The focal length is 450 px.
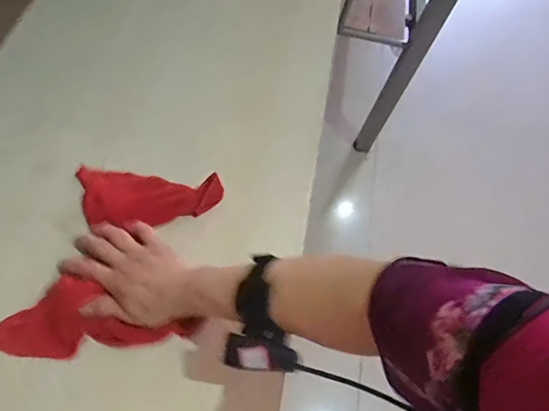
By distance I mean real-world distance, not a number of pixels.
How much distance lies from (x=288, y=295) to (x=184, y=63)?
2.132ft

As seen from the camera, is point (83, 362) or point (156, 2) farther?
point (156, 2)

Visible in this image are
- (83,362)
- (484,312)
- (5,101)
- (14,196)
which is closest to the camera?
(484,312)

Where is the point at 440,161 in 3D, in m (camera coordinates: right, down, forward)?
(0.581, -0.157, 1.605)

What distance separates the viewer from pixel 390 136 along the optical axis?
1559mm

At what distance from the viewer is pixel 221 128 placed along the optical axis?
2.936 ft

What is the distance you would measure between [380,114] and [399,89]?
13.1cm

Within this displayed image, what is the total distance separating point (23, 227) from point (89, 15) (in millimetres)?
534

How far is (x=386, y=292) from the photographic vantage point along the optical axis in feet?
1.20

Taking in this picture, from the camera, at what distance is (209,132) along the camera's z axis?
90.7cm

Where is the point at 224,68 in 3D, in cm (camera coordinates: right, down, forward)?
(-9.8, -26.6, 86.0)

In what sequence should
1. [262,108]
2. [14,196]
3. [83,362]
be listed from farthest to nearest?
[262,108] > [14,196] > [83,362]

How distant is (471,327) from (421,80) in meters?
1.24

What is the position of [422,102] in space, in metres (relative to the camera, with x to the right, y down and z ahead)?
(0.468, -0.327, 1.443)

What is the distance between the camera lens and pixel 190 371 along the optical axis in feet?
1.58

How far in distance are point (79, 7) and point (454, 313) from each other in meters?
0.90

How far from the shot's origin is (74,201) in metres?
0.56

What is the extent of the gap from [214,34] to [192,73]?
0.09 metres

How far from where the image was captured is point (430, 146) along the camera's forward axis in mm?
1516

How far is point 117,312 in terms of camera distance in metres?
0.47

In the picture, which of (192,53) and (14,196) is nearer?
(14,196)

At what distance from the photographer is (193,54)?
877 millimetres

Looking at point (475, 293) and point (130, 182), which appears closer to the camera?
point (475, 293)
